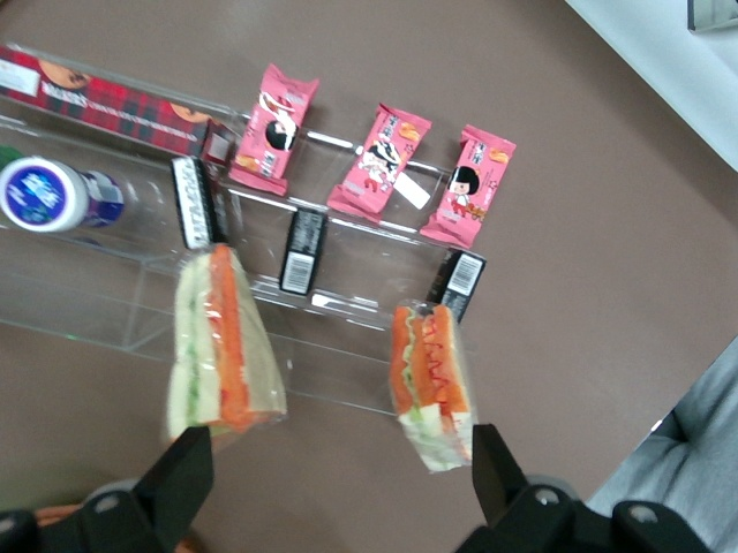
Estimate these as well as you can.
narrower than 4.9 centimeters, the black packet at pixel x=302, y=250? yep
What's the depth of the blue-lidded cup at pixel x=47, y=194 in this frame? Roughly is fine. 33 centimeters
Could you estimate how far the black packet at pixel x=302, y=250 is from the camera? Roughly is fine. 37 centimeters
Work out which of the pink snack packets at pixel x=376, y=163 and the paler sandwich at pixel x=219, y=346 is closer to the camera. the paler sandwich
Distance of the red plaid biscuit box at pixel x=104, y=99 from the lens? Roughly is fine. 38 centimeters
